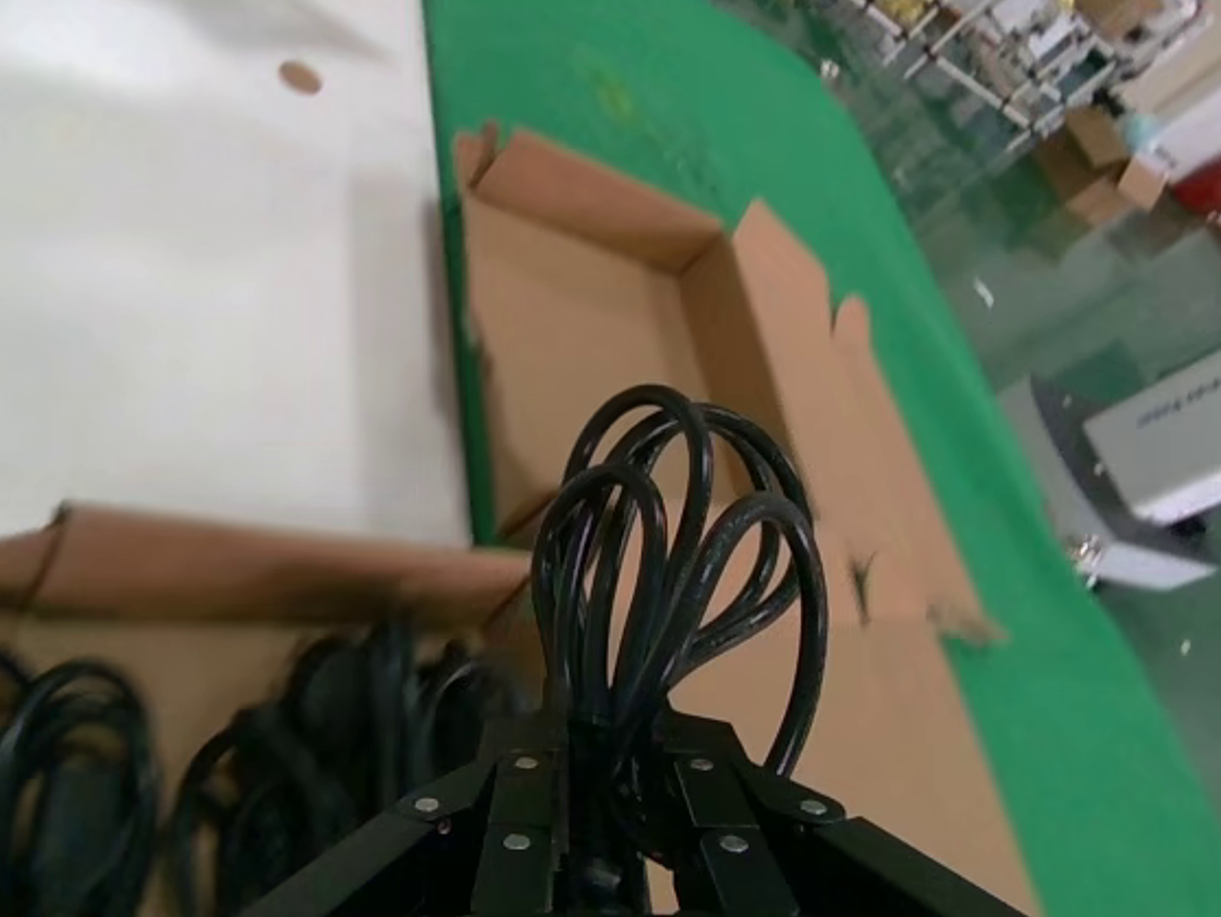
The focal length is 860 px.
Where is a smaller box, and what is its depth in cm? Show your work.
Pixel: (1088, 163)
Opposite edges: (1058, 129), (1131, 208)
Span in the image = sqrt((1131 - 1058)**2 + (208 - 129)**2) = 108 px
Physical span ~ 60.0 cm
Depth = focal length * physical span / span in the image = 860 * 60.0 / 108 = 477.8 cm
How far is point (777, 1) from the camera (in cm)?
408.1
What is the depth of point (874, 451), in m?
0.637
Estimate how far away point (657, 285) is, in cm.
60.0
